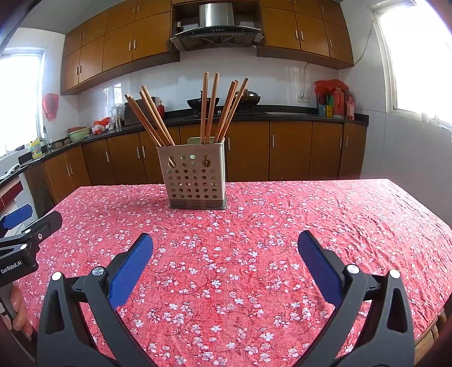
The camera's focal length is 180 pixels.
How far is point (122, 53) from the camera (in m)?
1.15
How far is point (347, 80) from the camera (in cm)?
144.7
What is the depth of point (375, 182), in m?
0.45
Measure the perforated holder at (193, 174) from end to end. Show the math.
Real size ≈ 15.0 cm
Endpoints: (190, 138), (193, 208)
Size in pixels = sqrt((193 - 190)^2 + (208 - 138)^2) = 70 px
